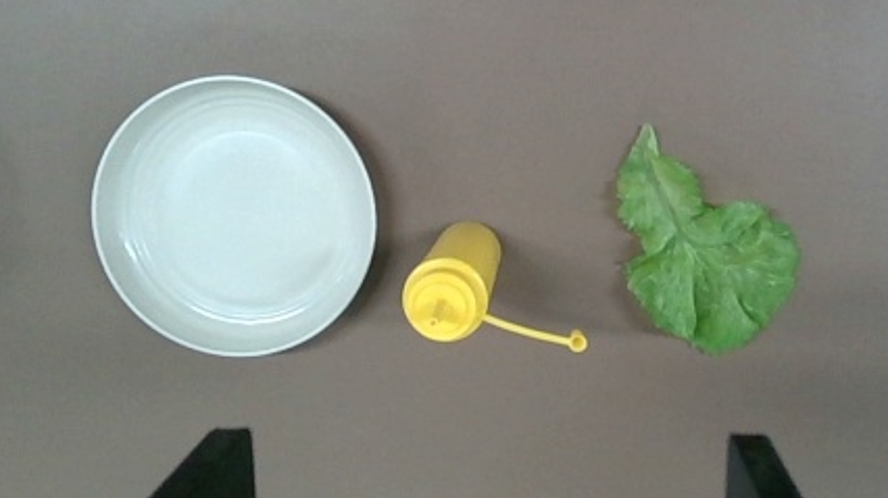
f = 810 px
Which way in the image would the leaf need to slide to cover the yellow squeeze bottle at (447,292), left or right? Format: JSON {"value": "left"}
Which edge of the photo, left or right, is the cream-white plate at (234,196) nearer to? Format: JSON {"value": "left"}
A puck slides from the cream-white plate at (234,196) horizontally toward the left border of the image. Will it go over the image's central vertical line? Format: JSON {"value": "no"}
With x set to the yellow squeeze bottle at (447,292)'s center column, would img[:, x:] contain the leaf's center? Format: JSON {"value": "yes"}
